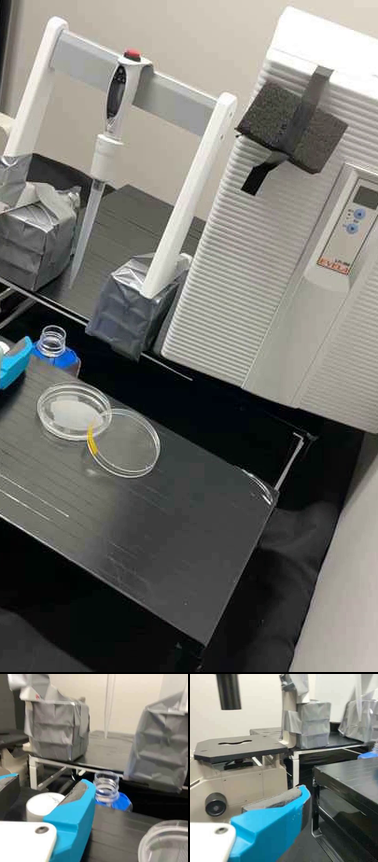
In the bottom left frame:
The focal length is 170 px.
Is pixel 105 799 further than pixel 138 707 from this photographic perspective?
No

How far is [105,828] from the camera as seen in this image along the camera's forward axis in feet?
0.577

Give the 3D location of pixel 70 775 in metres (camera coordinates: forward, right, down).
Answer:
(0.643, -0.089, 0.029)

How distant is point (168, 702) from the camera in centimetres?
30.2

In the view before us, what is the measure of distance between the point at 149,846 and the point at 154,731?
0.168m

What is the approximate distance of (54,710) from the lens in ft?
1.059

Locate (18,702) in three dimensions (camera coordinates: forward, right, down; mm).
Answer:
(1136, -493, -425)

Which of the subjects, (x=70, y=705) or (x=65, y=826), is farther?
(x=70, y=705)

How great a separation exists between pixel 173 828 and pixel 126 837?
0.044 m

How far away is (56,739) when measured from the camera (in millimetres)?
338

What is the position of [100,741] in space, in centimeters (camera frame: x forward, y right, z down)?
(58.5, 2.1, -9.2)

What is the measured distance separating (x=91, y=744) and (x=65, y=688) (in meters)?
0.619

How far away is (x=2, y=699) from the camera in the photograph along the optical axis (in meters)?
1.059

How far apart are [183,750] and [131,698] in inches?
27.41

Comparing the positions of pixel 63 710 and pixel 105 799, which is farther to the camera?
pixel 63 710

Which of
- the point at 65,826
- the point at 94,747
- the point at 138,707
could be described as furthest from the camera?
the point at 138,707

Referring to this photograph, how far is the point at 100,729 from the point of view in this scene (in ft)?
3.189

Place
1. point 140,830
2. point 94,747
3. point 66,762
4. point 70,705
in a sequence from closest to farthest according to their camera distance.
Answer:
point 140,830 < point 70,705 < point 66,762 < point 94,747

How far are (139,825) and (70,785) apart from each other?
0.437m

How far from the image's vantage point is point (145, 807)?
49.5 cm

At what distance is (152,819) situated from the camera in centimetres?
19.0

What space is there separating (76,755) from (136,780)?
13.9 centimetres

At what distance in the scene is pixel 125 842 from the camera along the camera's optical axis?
0.160 meters
